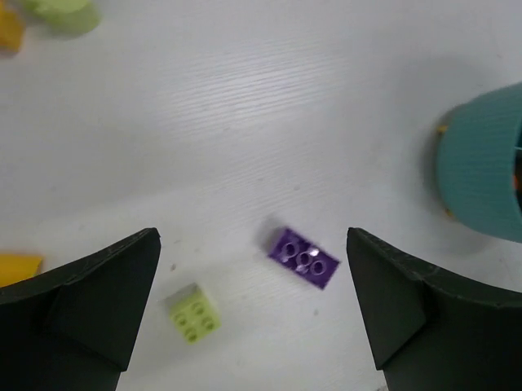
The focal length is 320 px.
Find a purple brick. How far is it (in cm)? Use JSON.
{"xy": [294, 252], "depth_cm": 27.8}
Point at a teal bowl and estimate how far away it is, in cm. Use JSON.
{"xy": [479, 144], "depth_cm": 26.3}
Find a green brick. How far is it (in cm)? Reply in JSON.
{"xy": [194, 317], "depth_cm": 26.1}
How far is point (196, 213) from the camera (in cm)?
27.4
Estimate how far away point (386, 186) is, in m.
0.319
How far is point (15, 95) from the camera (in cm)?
23.2
